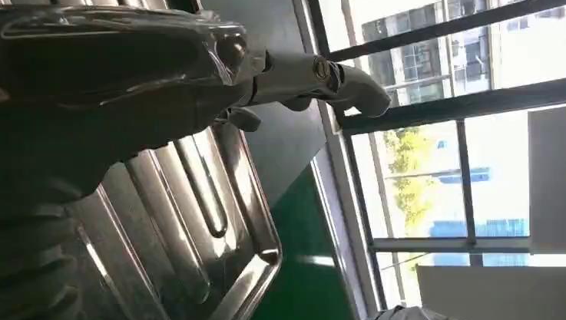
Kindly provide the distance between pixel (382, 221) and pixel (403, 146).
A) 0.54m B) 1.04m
A)
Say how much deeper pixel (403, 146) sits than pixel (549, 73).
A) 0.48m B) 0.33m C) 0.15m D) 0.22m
A)
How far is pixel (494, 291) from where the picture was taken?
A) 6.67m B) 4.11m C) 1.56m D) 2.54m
C)
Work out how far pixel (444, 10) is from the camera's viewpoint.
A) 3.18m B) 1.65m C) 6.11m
B)
